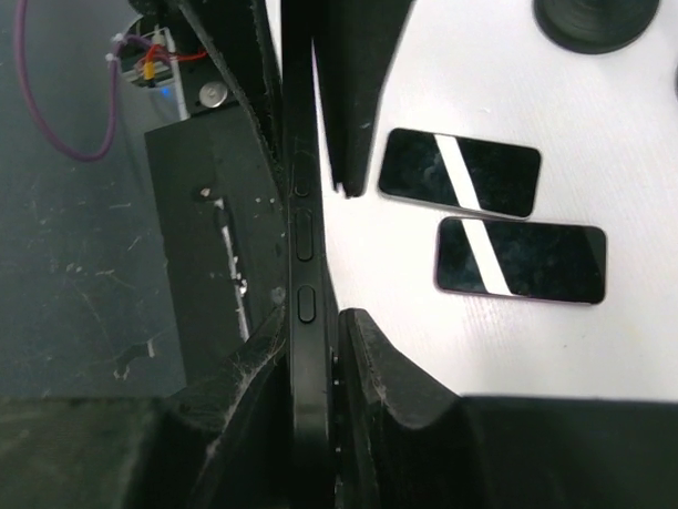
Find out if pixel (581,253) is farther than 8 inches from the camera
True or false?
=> True
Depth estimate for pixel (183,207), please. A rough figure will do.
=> 19 inches
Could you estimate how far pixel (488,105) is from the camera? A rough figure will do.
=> 18 inches
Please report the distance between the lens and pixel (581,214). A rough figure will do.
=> 17 inches
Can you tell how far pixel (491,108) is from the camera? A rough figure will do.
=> 18 inches
